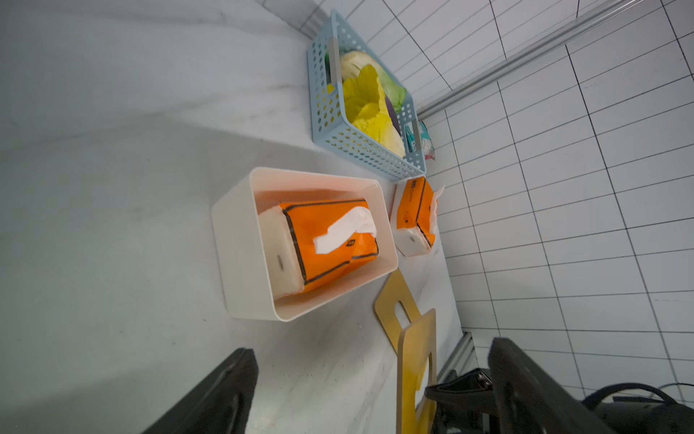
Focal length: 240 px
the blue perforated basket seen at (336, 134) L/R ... left
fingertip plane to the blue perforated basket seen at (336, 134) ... 34.7 centimeters
